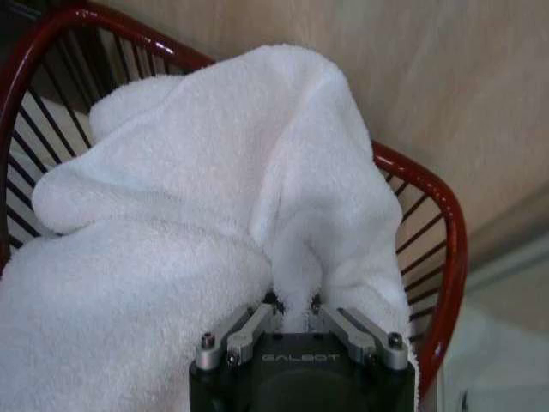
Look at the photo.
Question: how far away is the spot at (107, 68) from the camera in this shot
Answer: 0.320 m

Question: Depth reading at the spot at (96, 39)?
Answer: 0.298 m

